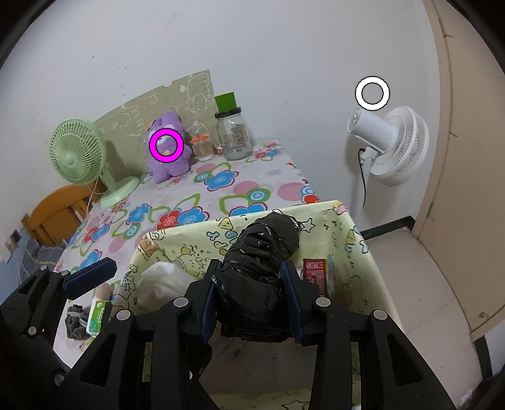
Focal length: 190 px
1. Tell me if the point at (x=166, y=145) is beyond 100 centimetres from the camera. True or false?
False
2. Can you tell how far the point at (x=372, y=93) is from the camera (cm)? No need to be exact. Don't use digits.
Fifty-two centimetres
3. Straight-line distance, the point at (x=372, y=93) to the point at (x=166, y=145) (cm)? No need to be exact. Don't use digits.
Seventy-five centimetres
